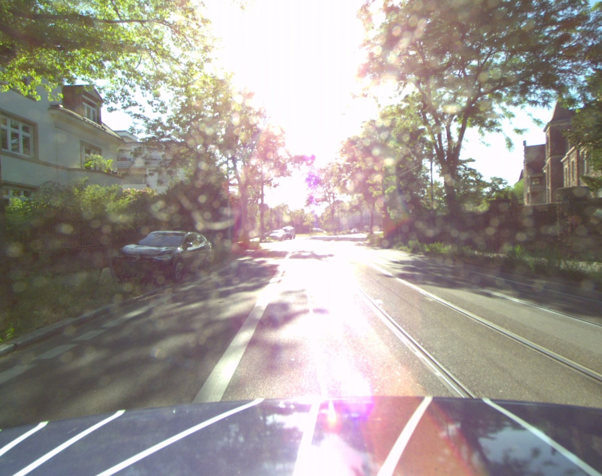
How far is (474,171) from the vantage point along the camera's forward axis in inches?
1674

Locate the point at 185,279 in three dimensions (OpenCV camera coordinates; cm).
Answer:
(-409, 147, 1198)

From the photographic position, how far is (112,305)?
7599 mm

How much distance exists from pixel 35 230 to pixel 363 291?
33.2 ft

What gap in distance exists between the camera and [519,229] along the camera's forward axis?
15.3m

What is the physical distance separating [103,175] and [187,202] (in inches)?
290

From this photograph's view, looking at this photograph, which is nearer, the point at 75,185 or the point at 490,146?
the point at 490,146

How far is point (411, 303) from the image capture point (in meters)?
7.16

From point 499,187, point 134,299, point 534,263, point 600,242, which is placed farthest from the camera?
point 499,187

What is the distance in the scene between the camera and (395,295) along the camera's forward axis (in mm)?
8009

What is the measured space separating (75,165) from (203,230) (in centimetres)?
989

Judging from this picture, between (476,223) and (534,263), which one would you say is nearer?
(534,263)

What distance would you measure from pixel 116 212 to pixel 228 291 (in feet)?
42.2

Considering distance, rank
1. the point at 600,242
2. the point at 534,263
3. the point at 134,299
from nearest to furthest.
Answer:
the point at 134,299
the point at 534,263
the point at 600,242

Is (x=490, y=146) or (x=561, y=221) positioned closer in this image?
(x=561, y=221)

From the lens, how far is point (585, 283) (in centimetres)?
798

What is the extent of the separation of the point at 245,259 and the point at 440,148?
1187 cm

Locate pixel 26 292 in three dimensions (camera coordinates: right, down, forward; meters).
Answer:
(-4.97, 0.99, 6.26)

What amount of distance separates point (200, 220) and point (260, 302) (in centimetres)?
2137

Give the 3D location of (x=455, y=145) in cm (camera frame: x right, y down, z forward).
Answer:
(673, -400, 1378)

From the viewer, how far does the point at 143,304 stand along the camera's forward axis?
8.28m

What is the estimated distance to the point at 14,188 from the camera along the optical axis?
1592 centimetres

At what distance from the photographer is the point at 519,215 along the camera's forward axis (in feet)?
49.6
